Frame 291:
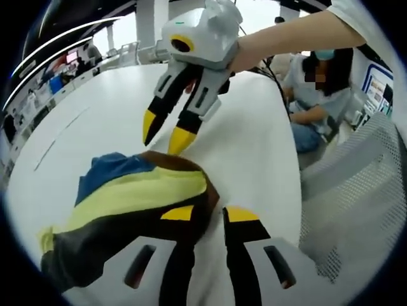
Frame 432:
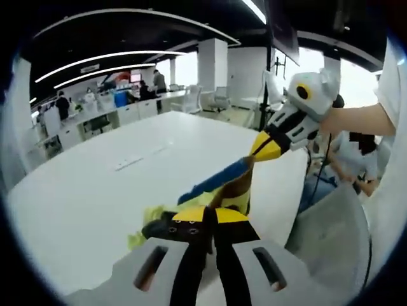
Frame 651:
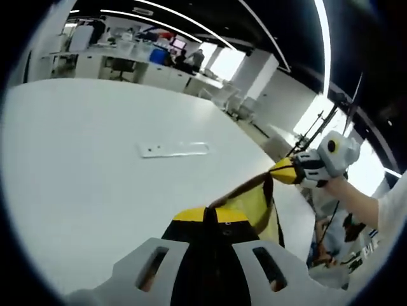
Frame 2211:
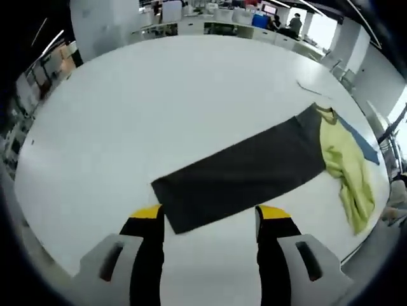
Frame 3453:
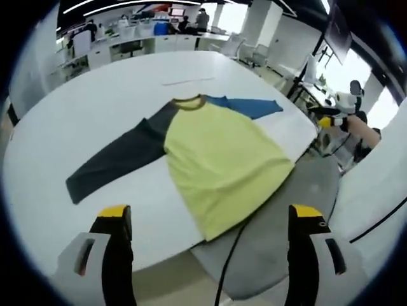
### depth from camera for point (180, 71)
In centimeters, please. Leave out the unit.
64.9

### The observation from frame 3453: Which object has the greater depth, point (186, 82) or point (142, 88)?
point (186, 82)

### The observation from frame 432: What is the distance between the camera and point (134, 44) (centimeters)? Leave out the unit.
314.6

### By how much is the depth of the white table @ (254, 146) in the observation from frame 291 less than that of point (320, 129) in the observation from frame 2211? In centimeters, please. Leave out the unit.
6.4

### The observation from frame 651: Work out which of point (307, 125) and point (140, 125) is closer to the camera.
point (140, 125)

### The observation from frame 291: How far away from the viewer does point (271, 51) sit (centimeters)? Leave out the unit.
15.5

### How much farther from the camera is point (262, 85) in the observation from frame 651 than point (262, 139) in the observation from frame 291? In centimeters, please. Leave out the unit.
375.2

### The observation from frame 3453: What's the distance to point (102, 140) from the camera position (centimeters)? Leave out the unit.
31.4

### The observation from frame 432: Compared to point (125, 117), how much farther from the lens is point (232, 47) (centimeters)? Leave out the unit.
211.8

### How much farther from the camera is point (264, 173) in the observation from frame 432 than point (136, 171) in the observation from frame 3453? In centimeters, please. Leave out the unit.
14.7

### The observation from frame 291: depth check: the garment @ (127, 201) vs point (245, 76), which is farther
point (245, 76)

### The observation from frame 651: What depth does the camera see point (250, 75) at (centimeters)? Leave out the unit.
369.3

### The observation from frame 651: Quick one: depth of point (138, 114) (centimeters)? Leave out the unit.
45.1

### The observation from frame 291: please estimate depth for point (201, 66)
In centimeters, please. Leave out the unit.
14.9

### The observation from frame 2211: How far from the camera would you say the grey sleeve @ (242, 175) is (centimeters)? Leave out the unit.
19.7

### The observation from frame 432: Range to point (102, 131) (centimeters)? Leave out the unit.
236.0

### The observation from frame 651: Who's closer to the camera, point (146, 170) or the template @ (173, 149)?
point (146, 170)

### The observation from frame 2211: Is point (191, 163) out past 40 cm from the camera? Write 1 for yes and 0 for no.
0

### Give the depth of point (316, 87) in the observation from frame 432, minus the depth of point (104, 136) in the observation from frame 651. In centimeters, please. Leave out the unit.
-16.1

